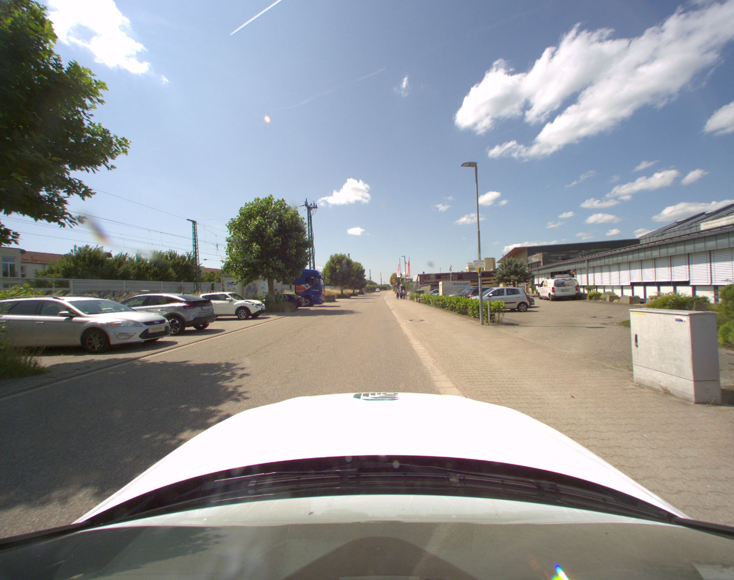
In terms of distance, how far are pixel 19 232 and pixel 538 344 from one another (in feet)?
38.5

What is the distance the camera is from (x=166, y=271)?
132 feet

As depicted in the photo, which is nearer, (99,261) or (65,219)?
(65,219)

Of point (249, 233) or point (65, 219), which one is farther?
point (249, 233)

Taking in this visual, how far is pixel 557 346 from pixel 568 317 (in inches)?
282

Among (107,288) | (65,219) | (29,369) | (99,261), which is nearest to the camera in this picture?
(29,369)

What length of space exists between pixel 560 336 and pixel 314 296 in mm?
22549

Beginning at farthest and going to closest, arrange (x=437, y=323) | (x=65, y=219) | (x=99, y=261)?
(x=99, y=261), (x=437, y=323), (x=65, y=219)

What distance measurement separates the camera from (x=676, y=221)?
27.3m

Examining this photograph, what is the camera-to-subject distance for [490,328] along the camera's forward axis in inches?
389

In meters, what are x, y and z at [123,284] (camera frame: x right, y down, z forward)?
(-28.33, -0.41, 31.33)

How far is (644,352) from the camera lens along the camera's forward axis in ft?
13.0

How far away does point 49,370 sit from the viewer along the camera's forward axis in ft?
17.7

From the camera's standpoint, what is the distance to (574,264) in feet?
80.2

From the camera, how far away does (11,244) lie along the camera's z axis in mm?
5320

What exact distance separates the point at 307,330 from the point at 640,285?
19.6 meters

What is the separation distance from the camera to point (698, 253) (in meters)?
12.4

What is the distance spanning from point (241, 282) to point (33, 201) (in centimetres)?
1959

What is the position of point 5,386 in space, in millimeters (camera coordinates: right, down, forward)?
(-6176, 1625, 4625)

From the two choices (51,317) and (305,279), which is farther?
(305,279)

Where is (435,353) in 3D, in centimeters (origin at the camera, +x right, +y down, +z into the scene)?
(147, 148, 641)

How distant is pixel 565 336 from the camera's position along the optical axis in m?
7.97

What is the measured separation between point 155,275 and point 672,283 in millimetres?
52058
